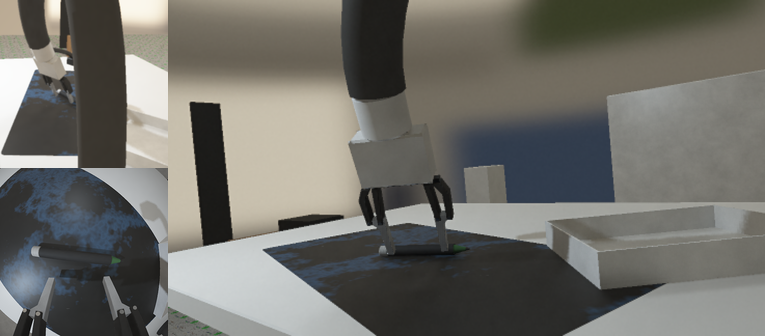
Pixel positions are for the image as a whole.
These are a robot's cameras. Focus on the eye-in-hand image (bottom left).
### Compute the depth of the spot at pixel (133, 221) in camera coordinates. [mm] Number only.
130

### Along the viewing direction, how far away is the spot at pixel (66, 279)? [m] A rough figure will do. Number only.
0.12

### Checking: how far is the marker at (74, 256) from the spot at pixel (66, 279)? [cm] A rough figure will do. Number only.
4

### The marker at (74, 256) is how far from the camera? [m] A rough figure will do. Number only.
0.11

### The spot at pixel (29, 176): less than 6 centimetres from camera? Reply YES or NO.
NO.

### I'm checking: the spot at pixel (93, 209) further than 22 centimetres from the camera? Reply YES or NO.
NO.

